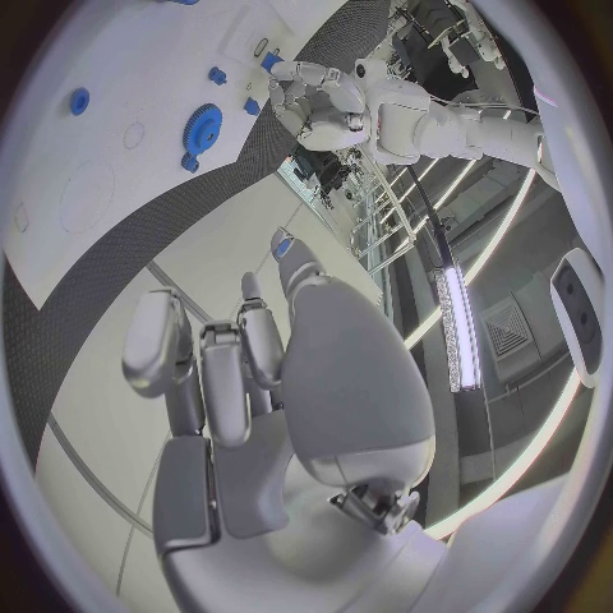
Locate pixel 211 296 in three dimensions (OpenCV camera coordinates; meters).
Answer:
(-0.431, -0.037, 0.770)

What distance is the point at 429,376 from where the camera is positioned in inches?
71.02

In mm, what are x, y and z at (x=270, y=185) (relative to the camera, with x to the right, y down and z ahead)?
(-210, -668, 1072)

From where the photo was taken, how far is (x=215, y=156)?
0.254 m

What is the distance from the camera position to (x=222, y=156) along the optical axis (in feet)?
0.906

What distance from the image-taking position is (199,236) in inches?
29.62

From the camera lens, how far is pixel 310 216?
1237 millimetres

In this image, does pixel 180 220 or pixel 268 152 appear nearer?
pixel 180 220

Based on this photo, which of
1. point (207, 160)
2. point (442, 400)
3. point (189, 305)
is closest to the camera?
point (207, 160)

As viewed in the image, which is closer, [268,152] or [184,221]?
[184,221]

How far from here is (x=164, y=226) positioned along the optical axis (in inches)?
10.31

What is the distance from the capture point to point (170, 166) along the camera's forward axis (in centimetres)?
16.9

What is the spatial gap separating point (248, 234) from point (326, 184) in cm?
142.5

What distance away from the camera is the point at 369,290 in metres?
1.444

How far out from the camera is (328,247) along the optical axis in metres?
1.304

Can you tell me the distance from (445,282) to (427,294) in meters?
2.145

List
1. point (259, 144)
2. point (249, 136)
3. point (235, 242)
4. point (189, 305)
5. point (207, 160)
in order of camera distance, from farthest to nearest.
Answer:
point (235, 242), point (189, 305), point (259, 144), point (249, 136), point (207, 160)

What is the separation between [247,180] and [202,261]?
1.389 feet

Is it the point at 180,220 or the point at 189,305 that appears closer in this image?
the point at 180,220

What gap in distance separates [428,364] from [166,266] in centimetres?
273.8

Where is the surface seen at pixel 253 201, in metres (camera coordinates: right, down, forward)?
(-0.297, -0.534, 0.993)

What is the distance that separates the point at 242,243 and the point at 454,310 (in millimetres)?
1031

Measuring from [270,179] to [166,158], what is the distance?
1078mm
